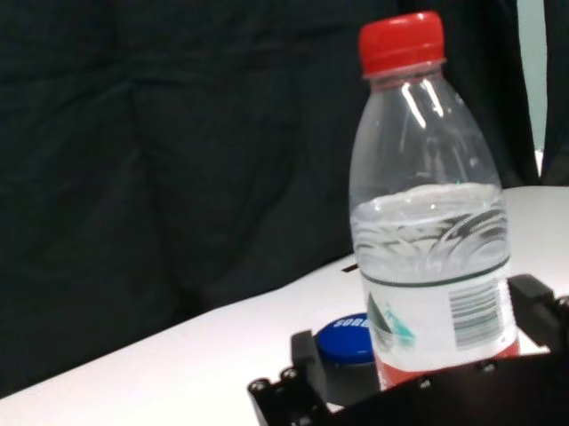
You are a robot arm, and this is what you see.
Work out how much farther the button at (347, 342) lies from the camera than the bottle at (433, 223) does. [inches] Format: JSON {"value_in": 6.6}
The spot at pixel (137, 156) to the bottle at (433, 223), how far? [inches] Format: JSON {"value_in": 15.5}
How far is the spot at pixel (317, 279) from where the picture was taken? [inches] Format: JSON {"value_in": 24.2}
